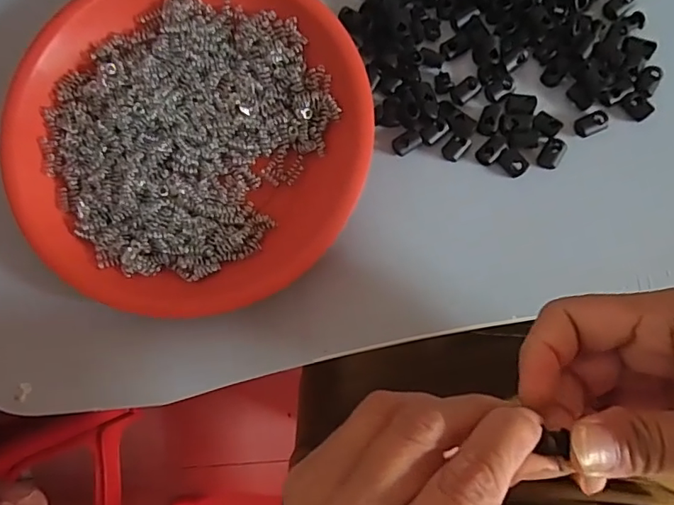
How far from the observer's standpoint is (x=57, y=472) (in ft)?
3.11

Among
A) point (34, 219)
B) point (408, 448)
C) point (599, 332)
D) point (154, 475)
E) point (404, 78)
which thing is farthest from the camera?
point (154, 475)

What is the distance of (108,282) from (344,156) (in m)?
0.14

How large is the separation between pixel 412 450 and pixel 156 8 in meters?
0.27

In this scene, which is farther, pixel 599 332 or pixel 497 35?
pixel 497 35

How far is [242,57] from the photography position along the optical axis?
29.5 centimetres

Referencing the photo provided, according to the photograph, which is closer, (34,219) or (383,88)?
(34,219)

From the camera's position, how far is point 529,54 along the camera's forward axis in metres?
0.30

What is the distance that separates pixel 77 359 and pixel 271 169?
0.502ft

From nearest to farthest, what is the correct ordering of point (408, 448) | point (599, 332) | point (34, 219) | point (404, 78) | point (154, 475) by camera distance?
point (408, 448) < point (599, 332) < point (34, 219) < point (404, 78) < point (154, 475)

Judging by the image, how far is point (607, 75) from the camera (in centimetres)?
29.7

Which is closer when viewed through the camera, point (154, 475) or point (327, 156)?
point (327, 156)

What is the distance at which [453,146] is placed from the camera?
29.7 cm

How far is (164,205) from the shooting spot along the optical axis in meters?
0.28

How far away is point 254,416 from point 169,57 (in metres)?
0.82

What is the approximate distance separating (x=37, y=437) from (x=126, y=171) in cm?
59.7

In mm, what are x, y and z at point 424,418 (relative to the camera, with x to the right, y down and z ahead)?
(29, 55, 176)

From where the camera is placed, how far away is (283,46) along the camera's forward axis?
0.960 ft

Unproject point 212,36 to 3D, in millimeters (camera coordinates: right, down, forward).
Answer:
(-70, -122, 295)

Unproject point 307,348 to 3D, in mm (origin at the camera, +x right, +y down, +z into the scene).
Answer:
(-16, 52, 281)

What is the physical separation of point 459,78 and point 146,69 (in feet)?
0.57

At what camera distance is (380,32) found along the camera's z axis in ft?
0.97

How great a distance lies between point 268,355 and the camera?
0.922 feet
